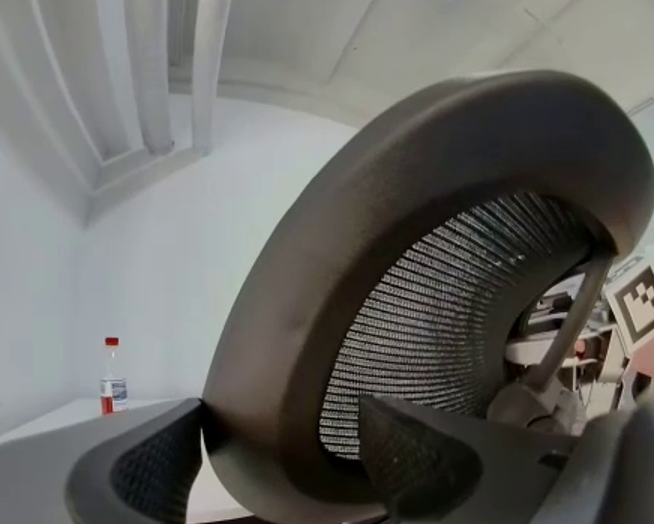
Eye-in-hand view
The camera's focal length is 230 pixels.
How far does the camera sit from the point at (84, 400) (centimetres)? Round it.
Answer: 40 centimetres
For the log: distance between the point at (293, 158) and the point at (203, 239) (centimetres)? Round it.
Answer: 71 centimetres
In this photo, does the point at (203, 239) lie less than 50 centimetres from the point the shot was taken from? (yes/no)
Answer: no
